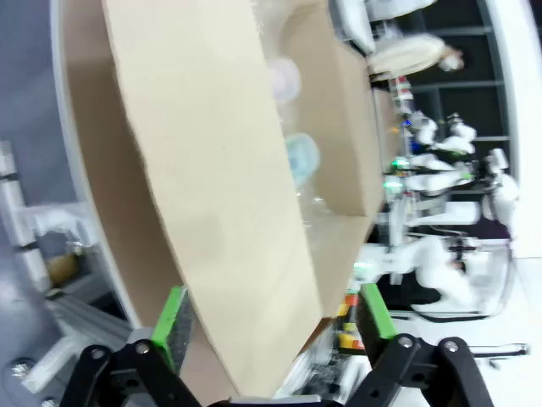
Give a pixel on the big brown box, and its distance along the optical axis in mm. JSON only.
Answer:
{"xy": [212, 187], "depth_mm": 173}

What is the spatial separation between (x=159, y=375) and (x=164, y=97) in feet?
0.412

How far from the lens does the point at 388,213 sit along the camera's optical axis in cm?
234.4

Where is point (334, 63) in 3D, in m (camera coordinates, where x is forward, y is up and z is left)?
(0.414, 0.214, -0.094)

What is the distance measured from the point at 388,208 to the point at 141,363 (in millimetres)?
2448

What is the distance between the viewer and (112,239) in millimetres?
204

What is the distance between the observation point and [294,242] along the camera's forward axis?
250mm

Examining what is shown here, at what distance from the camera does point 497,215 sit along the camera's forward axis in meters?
0.896

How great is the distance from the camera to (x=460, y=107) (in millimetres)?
3838

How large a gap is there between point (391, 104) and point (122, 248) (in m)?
2.991

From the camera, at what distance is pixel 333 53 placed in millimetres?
408

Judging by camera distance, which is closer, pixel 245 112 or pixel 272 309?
pixel 245 112

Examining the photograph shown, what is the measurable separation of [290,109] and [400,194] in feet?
6.809

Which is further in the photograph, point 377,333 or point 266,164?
point 266,164

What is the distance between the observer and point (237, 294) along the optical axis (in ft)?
0.626

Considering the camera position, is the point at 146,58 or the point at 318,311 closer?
the point at 146,58

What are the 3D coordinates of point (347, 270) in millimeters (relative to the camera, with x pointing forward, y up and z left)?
(363, -76, -94)

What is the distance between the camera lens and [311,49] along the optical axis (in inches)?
16.42
